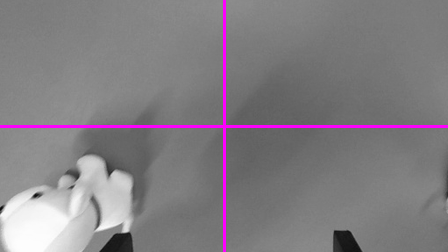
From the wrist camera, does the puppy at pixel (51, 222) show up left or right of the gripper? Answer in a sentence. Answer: I'd say left.
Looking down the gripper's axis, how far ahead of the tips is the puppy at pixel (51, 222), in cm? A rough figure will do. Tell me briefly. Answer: 24 cm.
